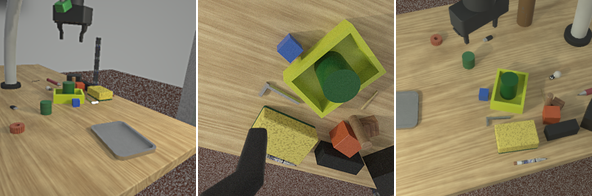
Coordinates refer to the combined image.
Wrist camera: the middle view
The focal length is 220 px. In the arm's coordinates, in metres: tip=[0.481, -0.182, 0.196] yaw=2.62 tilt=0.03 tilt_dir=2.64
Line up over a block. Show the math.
Block: pixel (289, 48)
Going straight down, the gripper lands at: (297, 27)
Error right in the image ≈ -0.013 m
Error up in the image ≈ -0.023 m
Image right, in the arm's axes = (cos(yaw), sin(yaw)) = (cos(2.62), sin(2.62)) = (-0.867, 0.498)
Image up, in the arm's axes = (-sin(yaw), cos(yaw)) = (-0.498, -0.867)
Move = error right · image right + error up · image up = -0.013 · (-0.867, 0.498) + (-0.023) · (-0.498, -0.867) = (0.023, 0.013) m
Target = tip + move = (0.481, -0.182) + (0.023, 0.013) = (0.504, -0.169) m
Distance to move = √(0.023² + 0.013²) = 0.026 m
Lined up to begin with (within 0.02 m)? 0.026 ≥ 0.02, so no
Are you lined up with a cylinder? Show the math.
Cylinder: pixel (336, 77)
Going straight down, the gripper lands at: (297, 27)
Error right in the image ≈ 0.045 m
Error up in the image ≈ -0.046 m
Image right, in the arm's axes = (cos(yaw), sin(yaw)) = (cos(2.62), sin(2.62)) = (-0.867, 0.498)
Image up, in the arm's axes = (-sin(yaw), cos(yaw)) = (-0.498, -0.867)
Move = error right · image right + error up · image up = 0.045 · (-0.867, 0.498) + (-0.046) · (-0.498, -0.867) = (-0.016, 0.062) m
Target = tip + move = (0.481, -0.182) + (-0.016, 0.062) = (0.465, -0.120) m
Distance to move = √((-0.016)² + 0.062²) = 0.064 m
Lined up (within 0.02 m)? 0.064 ≥ 0.02, so no
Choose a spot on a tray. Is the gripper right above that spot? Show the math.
Tray: pixel (348, 50)
Going straight down, the gripper lands at: (297, 27)
Error right in the image ≈ 0.079 m
Error up in the image ≈ -0.034 m
Image right, in the arm's axes = (cos(yaw), sin(yaw)) = (cos(2.62), sin(2.62)) = (-0.867, 0.498)
Image up, in the arm's axes = (-sin(yaw), cos(yaw)) = (-0.498, -0.867)
Move = error right · image right + error up · image up = 0.079 · (-0.867, 0.498) + (-0.034) · (-0.498, -0.867) = (-0.052, 0.069) m
Target = tip + move = (0.481, -0.182) + (-0.052, 0.069) = (0.429, -0.113) m
Distance to move = √((-0.052)² + 0.069²) = 0.086 m
Lined up (within 0.02 m)? 0.086 ≥ 0.02, so no
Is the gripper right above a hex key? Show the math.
Hex key: pixel (278, 92)
Going straight down, the gripper lands at: (297, 27)
Error right in the image ≈ -0.030 m
Error up in the image ≈ -0.103 m
Image right, in the arm's axes = (cos(yaw), sin(yaw)) = (cos(2.62), sin(2.62)) = (-0.867, 0.498)
Image up, in the arm's axes = (-sin(yaw), cos(yaw)) = (-0.498, -0.867)
Move = error right · image right + error up · image up = -0.030 · (-0.867, 0.498) + (-0.103) · (-0.498, -0.867) = (0.077, 0.074) m
Target = tip + move = (0.481, -0.182) + (0.077, 0.074) = (0.558, -0.108) m
Distance to move = √(0.077² + 0.074²) = 0.107 m
Lined up (within 0.02 m)? 0.107 ≥ 0.02, so no
